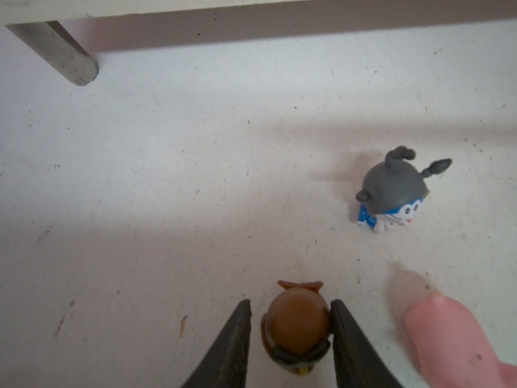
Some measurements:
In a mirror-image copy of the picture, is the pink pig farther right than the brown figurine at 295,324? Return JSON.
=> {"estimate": "no"}
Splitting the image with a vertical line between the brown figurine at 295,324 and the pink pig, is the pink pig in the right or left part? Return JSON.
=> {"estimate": "right"}
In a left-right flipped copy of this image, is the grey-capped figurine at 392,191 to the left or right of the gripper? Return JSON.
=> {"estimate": "left"}
